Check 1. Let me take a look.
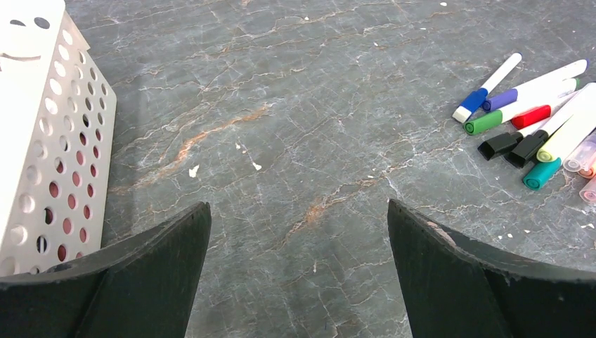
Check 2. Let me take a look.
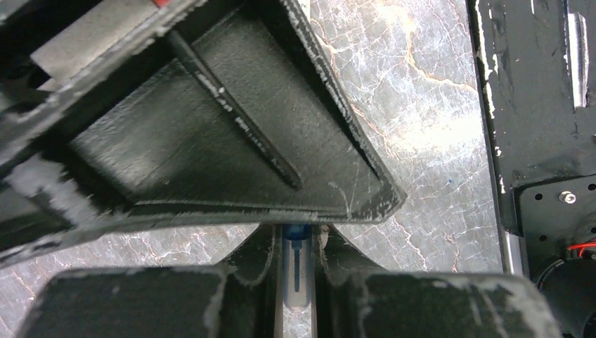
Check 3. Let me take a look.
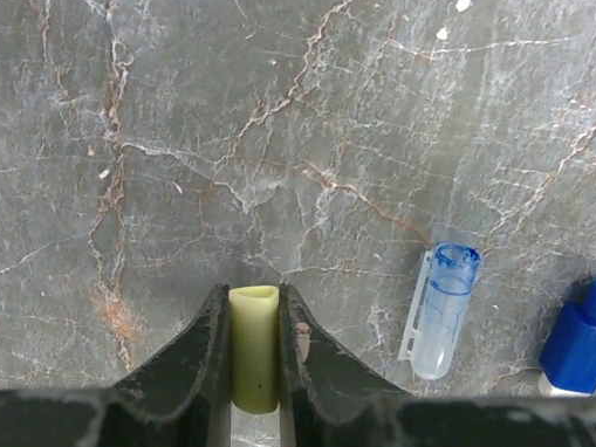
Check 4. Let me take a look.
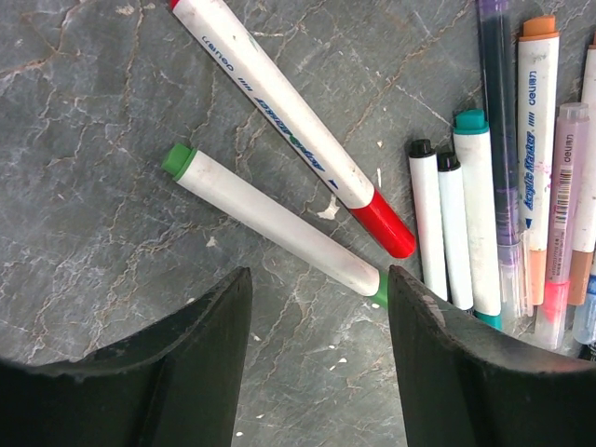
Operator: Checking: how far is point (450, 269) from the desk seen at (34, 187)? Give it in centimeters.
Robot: 15.8
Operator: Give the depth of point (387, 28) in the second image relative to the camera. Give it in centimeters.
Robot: 25.1
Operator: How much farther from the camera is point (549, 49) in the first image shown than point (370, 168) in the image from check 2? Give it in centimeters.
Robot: 21.0
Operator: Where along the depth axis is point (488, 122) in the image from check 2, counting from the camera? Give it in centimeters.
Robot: 25.9
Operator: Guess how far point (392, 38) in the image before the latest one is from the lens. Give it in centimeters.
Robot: 12.2
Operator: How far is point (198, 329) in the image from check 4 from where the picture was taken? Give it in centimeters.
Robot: 9.0
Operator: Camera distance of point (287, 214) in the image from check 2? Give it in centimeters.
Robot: 8.8
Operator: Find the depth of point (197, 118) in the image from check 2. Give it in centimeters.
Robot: 7.4
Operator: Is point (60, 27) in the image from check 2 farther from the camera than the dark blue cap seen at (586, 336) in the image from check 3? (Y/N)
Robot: N
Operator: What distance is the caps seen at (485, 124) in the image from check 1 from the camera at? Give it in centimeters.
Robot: 24.4
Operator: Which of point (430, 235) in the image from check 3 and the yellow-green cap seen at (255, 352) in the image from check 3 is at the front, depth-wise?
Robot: yellow-green cap seen at (255, 352) in the image from check 3
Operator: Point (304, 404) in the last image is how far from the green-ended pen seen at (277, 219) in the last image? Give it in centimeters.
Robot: 10.0
